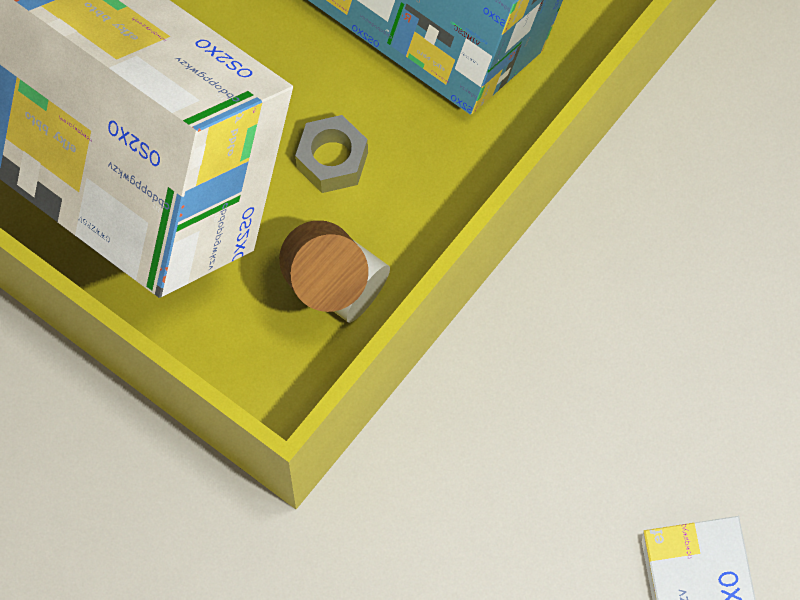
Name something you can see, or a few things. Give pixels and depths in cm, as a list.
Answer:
- cylinder (323, 266): 160.7 cm

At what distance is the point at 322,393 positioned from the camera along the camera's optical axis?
166.2 centimetres

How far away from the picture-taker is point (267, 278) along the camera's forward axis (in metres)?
1.684

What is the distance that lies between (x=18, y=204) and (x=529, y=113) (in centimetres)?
26.2

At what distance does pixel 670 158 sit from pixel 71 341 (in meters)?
0.314

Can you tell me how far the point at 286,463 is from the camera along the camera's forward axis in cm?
157.9

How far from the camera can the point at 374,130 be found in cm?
171.1

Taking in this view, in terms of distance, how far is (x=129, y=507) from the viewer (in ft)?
5.400

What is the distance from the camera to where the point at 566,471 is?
64.91 inches

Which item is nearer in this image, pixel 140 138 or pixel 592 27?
pixel 140 138

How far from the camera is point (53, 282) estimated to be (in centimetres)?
160.8

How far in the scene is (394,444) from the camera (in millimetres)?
1655

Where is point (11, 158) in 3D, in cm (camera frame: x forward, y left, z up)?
(159.4, 18.3, 6.7)

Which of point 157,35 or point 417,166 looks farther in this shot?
point 417,166

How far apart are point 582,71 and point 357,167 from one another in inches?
5.09

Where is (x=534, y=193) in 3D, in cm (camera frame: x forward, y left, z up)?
(165.9, -6.6, 5.2)

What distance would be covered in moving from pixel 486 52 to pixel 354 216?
111 millimetres
